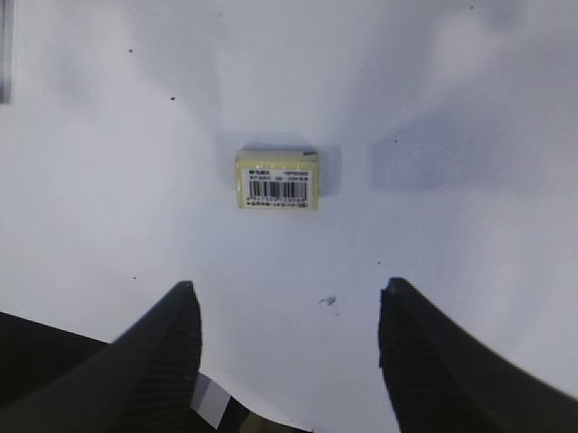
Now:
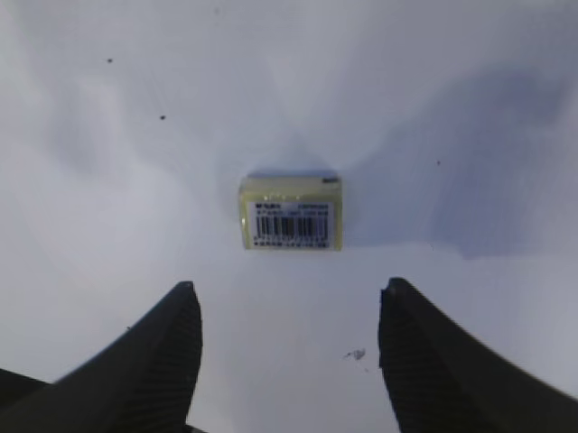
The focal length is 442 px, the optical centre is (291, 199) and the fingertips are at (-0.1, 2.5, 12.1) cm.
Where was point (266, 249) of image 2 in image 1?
[257, 208]
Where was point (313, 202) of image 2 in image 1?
[296, 170]
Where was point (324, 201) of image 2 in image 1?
[305, 169]
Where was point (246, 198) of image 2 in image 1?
[241, 166]
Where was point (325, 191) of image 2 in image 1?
[305, 162]
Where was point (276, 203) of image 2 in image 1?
[266, 170]
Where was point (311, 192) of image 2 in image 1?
[294, 162]
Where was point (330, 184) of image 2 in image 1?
[309, 156]
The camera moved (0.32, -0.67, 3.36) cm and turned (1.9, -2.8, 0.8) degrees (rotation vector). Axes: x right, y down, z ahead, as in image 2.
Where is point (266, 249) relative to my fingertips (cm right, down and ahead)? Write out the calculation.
Match in image 1: (257, 208)
Lens distortion: small
With the camera's turn undone = (257, 208) rotated by (-1.9, 2.8, -0.8) degrees = (279, 223)
Shift in y = 223 - 249 = -26 px
Pixels from centre = 223 - 199 = 24 px
Depth = (focal length * move down - pixels from centre * move ahead) / shift = (442 * (-0.67) - 24 * 3.36) / (-26) = (-296.14 - 80.64) / (-26) = -376.78 / (-26) = 14.5 cm
Right of the camera = (x - centre x) * depth / focal length = (266 - 291) * 14.5 / 442 = -0.8 cm
Down from the camera = (y - centre y) * depth / focal length = (249 - 199) * 14.5 / 442 = 1.6 cm
From the fingertips = (right, down, depth) - fingertips = (-0.8, 1.6, 14.5) - (-0.1, 2.5, 12.1) = (-0.7, -0.9, 2.4) cm
Would the fingertips close on that exact spot? no
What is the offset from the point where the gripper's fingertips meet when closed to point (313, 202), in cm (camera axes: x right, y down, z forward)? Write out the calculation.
Match in image 1: (296, 170)
Lens distortion: small
With the camera's turn undone = (296, 170) rotated by (-1.9, 2.8, -0.8) degrees = (317, 184)
Shift in y = 184 - 202 = -18 px
Pixels from centre = 184 - 199 = -15 px
Depth = (focal length * move down - pixels from centre * move ahead) / shift = (442 * (-0.67) - (-15) * 3.36) / (-18) = (-296.14 - (-50.4)) / (-18) = -245.74 / (-18) = 13.7 cm
Right of the camera = (x - centre x) * depth / focal length = (313 - 291) * 13.7 / 442 = 0.7 cm
Down from the camera = (y - centre y) * depth / focal length = (202 - 199) * 13.7 / 442 = 0.1 cm
From the fingertips = (right, down, depth) - fingertips = (0.7, 0.1, 13.7) - (-0.1, 2.5, 12.1) = (0.8, -2.4, 1.6) cm
Would the fingertips close on that exact spot? no
